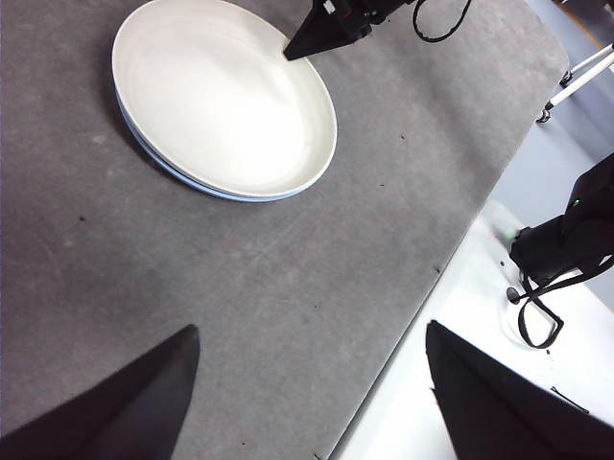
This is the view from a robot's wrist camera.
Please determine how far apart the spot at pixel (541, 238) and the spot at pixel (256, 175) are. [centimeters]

About 33.6 centimeters, straight-line.

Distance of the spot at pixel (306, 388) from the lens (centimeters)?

About 34.3 centimeters from the camera.

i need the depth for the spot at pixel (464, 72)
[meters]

0.622 meters from the camera.

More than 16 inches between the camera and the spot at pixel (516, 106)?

Yes.

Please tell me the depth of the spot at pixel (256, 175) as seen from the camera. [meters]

I'd say 0.393 meters.

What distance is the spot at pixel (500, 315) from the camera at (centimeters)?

Around 46.8 centimeters.

